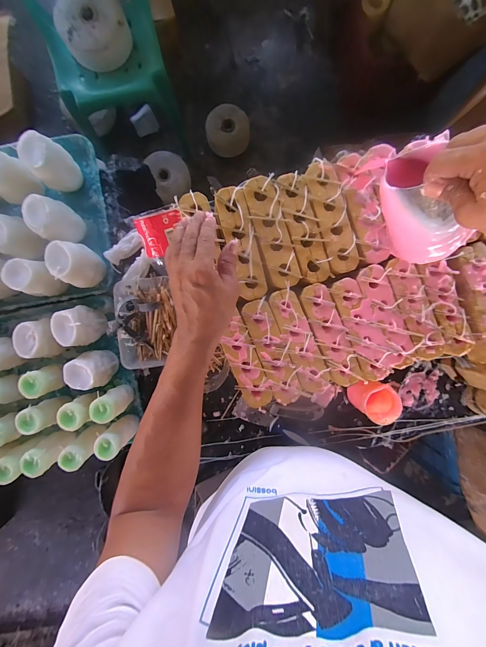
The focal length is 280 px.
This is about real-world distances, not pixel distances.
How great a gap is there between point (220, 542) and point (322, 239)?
388 mm

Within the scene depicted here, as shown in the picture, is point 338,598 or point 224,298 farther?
point 224,298

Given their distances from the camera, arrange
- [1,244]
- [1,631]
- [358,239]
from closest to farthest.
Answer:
1. [358,239]
2. [1,244]
3. [1,631]

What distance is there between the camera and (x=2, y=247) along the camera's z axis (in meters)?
0.53

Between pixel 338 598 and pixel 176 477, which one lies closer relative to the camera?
pixel 338 598

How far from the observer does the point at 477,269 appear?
1.377 feet

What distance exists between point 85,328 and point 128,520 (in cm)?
39.0

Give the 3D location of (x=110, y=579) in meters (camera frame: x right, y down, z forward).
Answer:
(-0.113, 0.219, 0.237)

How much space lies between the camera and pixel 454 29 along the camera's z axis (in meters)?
0.87

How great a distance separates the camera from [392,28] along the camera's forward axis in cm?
104.0

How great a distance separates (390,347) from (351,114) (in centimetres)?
145.7

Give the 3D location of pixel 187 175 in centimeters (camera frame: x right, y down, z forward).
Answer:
(-25.9, -69.2, 129.3)

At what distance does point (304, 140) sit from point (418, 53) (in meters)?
0.50

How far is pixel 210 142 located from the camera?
4.186 feet

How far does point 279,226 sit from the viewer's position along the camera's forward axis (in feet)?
1.32

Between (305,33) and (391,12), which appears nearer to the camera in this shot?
(391,12)

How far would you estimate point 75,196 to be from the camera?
0.61 m

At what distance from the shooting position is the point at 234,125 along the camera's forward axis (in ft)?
4.10

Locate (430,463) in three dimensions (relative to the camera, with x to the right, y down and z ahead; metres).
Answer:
(0.731, 0.549, 1.080)

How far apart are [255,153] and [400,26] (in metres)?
0.65

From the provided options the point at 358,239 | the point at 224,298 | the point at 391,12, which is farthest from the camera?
the point at 391,12

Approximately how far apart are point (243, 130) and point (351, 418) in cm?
130.3

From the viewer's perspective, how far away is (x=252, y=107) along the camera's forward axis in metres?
1.32
